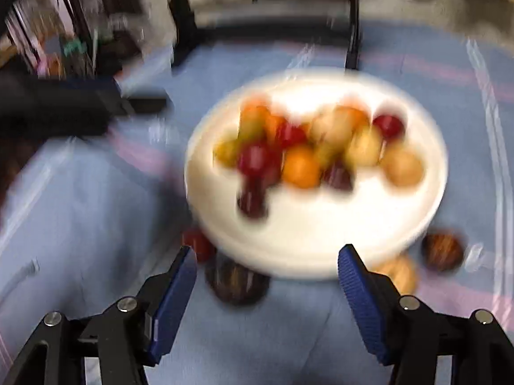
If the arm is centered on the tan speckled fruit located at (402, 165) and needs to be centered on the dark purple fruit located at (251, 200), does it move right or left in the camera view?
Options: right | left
left
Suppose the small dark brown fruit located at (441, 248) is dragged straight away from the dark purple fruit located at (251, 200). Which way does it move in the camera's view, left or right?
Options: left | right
right
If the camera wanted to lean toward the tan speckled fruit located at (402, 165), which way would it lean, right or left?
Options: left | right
right
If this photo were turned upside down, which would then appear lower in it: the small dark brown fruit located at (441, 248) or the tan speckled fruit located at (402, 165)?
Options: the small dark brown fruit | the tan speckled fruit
the tan speckled fruit
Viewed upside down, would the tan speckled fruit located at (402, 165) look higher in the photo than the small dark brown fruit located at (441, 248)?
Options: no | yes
no
